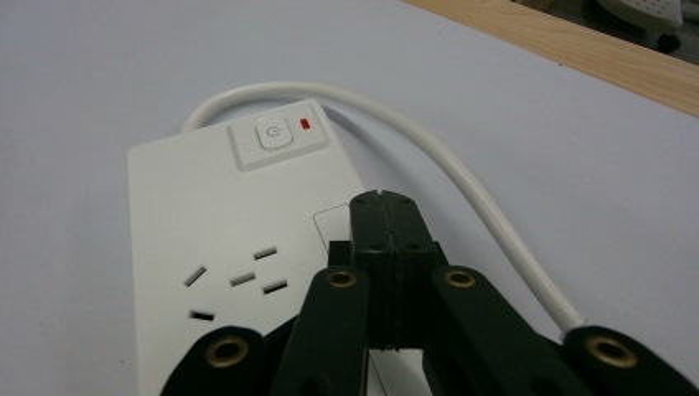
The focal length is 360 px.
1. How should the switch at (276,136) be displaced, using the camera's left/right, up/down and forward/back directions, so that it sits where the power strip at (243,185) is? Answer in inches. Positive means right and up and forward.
[-0.4, -0.8, -0.4]
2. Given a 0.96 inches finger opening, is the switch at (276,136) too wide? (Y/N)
N
